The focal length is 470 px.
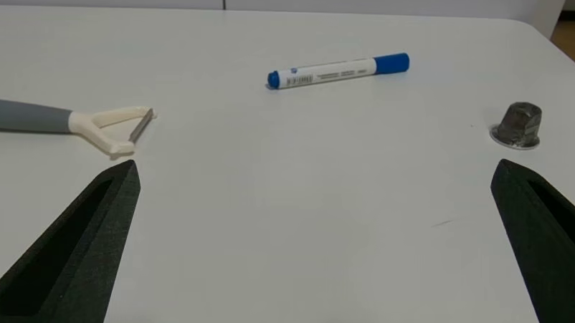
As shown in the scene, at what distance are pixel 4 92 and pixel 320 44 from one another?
1.119ft

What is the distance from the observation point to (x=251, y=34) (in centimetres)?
58.6

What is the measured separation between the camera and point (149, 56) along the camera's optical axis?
0.52 meters

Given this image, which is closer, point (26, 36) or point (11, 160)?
point (11, 160)

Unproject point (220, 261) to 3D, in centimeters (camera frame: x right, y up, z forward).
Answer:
(-4.0, -6.0, 27.7)

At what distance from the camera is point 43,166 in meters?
0.35

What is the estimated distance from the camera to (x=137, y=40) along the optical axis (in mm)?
563

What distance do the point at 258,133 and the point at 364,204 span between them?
119 millimetres

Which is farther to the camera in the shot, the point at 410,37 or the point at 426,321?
the point at 410,37

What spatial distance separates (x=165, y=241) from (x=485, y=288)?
192mm

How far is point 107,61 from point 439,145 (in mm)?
354

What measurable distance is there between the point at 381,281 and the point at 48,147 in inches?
10.99

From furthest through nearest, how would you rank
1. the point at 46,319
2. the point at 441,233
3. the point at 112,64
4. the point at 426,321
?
the point at 112,64
the point at 441,233
the point at 426,321
the point at 46,319

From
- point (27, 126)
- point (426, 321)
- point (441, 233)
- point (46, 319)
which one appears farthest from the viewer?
point (27, 126)

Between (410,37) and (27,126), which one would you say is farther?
(410,37)

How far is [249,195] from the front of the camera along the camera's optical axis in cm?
33.0

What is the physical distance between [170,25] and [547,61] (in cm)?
45.4

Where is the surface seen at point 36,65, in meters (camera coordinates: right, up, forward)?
(-0.268, 0.102, 0.498)

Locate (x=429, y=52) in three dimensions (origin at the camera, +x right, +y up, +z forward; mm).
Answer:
(163, 124, 553)

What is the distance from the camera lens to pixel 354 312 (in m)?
0.25

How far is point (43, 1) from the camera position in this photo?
65.6 cm

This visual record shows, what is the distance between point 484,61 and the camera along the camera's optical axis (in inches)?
21.18

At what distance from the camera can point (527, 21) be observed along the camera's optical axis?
2.179 ft
